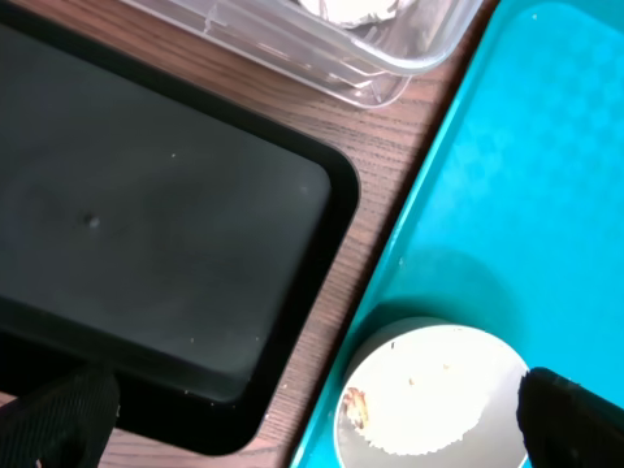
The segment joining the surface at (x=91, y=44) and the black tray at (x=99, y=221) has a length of 10 centimetres.
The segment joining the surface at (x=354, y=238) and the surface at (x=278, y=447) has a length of 15 centimetres.
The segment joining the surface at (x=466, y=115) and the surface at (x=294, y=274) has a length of 14 centimetres.
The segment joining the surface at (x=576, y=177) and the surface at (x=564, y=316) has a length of 9 centimetres.
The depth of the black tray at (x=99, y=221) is 25 centimetres.
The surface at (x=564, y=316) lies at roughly 28 centimetres from the camera.
